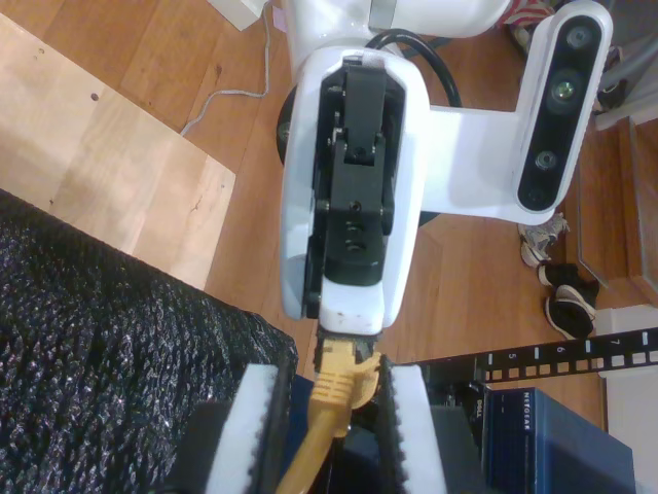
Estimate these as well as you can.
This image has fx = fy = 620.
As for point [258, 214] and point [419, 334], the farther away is point [419, 334].
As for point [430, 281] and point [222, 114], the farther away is point [430, 281].
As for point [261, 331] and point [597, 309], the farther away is point [597, 309].
